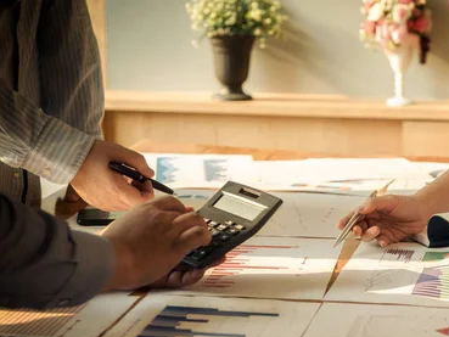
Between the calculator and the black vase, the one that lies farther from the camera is the black vase.
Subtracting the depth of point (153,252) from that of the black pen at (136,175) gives 0.30 m.
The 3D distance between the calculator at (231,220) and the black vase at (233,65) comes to 2.00 m.
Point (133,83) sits 4.33 m from the camera.
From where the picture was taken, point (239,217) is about 2.08 m away.
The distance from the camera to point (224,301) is 1.88 m.
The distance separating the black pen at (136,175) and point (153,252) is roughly 0.33 m.
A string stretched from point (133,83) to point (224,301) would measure 2.56 m.
